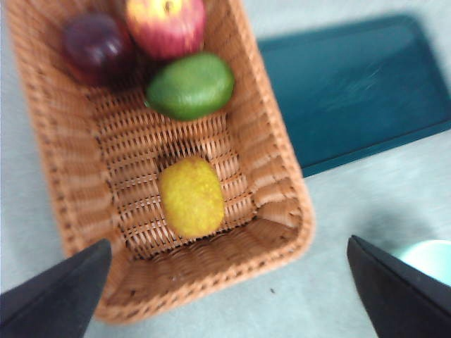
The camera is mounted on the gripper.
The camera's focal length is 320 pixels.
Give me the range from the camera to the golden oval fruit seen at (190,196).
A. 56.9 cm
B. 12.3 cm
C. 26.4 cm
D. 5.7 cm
C
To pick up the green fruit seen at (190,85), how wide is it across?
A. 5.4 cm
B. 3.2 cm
A
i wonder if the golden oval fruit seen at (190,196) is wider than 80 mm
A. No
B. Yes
A
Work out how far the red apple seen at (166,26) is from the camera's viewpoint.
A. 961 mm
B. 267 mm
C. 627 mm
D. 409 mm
B
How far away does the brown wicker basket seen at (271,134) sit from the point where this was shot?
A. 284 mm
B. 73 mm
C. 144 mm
A
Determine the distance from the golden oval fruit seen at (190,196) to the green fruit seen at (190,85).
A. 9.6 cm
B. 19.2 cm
A
